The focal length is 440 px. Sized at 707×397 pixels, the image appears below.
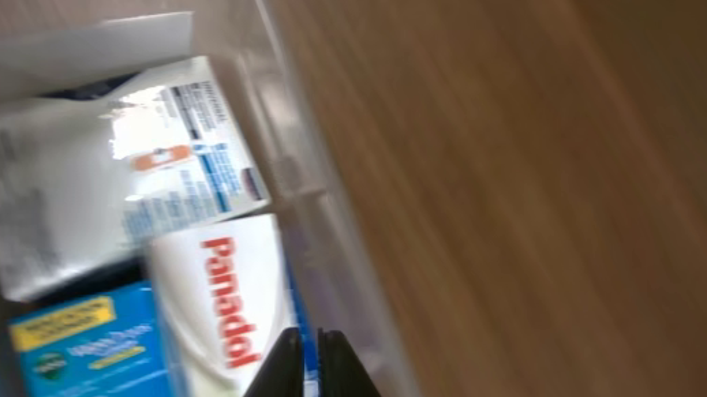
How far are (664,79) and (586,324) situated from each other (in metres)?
0.235

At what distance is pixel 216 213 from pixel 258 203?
0.063 feet

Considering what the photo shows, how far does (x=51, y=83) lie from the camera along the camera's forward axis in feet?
0.598

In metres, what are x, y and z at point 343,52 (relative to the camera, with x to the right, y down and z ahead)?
(-0.007, -0.096, 0.287)

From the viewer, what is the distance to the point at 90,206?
6.67 inches

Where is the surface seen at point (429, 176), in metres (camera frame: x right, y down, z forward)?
(0.048, -0.014, 0.291)

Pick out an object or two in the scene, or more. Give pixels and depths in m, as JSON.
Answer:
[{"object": "yellow label", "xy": [64, 322], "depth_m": 0.166}, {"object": "white printed packet", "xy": [66, 176], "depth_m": 0.168}]

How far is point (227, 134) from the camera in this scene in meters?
0.198

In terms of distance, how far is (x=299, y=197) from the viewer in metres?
0.253

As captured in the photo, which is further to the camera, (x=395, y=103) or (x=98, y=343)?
(x=395, y=103)

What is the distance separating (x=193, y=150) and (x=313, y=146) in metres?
0.087

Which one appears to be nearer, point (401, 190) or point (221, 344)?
point (221, 344)

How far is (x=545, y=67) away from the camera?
1.172 ft

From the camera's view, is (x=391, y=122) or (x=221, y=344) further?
(x=391, y=122)

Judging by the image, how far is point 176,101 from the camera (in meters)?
0.193

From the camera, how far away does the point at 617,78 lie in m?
0.385

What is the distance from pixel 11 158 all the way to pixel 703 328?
0.457 metres

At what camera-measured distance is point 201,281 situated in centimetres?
16.4
